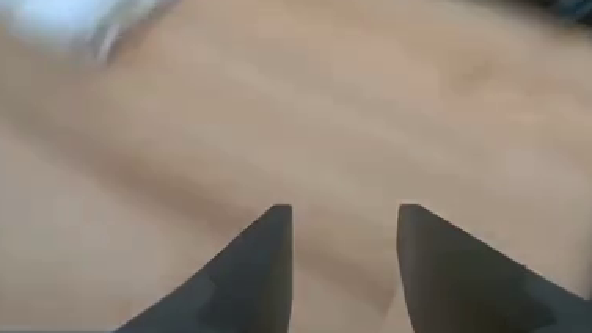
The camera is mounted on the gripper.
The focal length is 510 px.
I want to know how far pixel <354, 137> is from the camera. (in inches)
Around 15.5 inches.
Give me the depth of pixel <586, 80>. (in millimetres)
Around 384 millimetres.
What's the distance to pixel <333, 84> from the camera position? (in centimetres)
Around 40.8 centimetres.
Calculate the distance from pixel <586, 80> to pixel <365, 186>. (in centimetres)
Around 19.1 centimetres.
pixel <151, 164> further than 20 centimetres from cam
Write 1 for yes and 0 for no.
1
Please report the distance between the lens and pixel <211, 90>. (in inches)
Around 16.5 inches.
